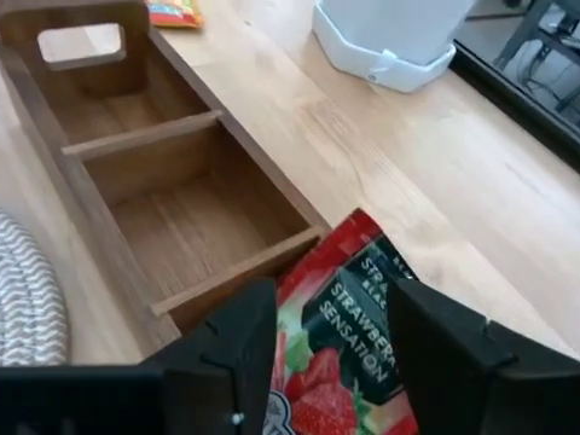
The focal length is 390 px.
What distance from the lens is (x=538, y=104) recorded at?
0.335 meters

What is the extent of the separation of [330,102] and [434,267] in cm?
14.9

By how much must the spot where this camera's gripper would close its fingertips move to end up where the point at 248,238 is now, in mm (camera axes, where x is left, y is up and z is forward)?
(33, 8, 90)

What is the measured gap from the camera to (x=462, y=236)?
0.241 m

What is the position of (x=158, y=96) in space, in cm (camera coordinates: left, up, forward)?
(8.0, 7.4, 23.8)

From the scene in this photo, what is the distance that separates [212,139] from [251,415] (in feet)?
0.475

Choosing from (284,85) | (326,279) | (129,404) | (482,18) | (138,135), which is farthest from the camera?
(482,18)

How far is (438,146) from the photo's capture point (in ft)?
0.963

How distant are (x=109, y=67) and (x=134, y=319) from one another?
0.503 feet

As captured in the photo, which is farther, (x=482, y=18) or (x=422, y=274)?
(x=482, y=18)

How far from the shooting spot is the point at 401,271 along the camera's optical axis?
137 millimetres

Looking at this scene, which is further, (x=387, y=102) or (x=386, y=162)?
(x=387, y=102)

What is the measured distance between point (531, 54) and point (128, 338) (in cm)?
290.1

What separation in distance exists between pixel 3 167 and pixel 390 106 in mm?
261

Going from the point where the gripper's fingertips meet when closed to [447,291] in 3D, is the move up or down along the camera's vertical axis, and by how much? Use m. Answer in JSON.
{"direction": "down", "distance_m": 0.022}

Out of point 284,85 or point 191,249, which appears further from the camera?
point 284,85

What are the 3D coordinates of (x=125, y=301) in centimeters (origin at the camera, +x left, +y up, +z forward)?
(7.0, -3.6, 16.7)

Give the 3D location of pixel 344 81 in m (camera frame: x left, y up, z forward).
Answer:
(-0.045, 0.112, 0.320)

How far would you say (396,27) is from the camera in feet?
0.959

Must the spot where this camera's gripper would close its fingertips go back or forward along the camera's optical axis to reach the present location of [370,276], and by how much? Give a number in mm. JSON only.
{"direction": "forward", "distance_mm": 27}

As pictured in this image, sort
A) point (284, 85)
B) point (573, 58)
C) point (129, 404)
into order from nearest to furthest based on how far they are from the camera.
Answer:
point (129, 404) < point (284, 85) < point (573, 58)

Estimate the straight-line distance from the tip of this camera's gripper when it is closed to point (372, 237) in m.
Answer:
0.038

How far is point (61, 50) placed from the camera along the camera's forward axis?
25.9cm

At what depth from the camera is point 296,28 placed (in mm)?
356

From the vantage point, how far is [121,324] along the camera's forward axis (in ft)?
0.527

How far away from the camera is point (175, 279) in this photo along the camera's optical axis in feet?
0.578

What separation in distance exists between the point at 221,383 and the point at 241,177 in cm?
14.5
